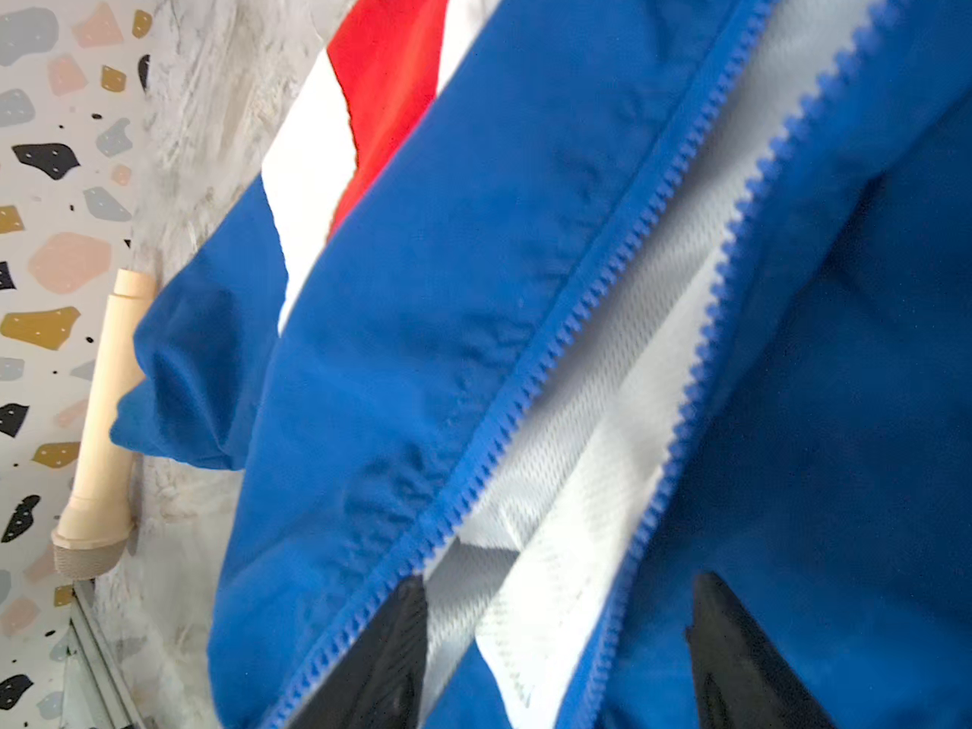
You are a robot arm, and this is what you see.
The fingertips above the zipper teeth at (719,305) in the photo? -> No
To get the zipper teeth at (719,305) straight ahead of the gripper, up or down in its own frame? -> Up
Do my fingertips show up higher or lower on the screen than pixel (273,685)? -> Higher
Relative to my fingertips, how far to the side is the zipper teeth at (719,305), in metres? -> Right by 0.034 metres
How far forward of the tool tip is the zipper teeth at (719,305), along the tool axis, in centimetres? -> 3.2 centimetres
